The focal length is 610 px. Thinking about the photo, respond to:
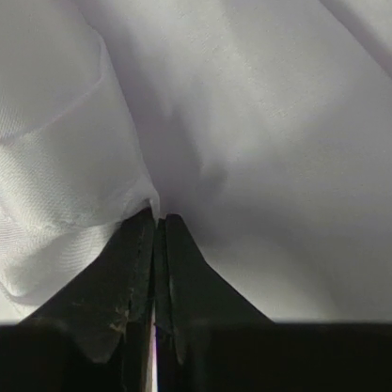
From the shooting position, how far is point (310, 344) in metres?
0.035

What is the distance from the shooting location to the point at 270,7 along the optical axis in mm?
127

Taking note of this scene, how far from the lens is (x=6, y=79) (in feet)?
0.459

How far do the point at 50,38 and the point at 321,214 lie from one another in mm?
78

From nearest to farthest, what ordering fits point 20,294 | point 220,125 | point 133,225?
point 133,225 < point 220,125 < point 20,294

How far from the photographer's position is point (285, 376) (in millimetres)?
33

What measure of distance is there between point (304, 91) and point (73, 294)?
2.74 inches

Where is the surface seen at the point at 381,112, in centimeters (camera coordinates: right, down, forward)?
(3.9, -1.8, 12.9)

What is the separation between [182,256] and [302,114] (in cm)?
4.7

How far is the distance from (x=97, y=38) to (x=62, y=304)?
0.266 feet

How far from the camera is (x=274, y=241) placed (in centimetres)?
16.1

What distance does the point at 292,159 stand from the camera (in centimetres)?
14.4

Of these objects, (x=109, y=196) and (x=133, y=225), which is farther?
(x=109, y=196)

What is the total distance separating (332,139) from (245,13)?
34 millimetres

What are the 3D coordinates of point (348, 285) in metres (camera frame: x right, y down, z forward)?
(0.038, 0.022, 0.157)

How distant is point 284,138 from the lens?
0.142 m

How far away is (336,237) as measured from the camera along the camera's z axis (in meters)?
0.151

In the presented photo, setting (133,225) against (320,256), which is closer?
(133,225)

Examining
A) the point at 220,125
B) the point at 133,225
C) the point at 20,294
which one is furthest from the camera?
the point at 20,294

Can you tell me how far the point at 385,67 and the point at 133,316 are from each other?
7.7 cm

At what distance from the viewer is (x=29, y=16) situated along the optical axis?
0.140m

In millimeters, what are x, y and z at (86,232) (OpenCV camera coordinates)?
(-29, 9, 157)

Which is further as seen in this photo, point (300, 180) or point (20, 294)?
point (20, 294)
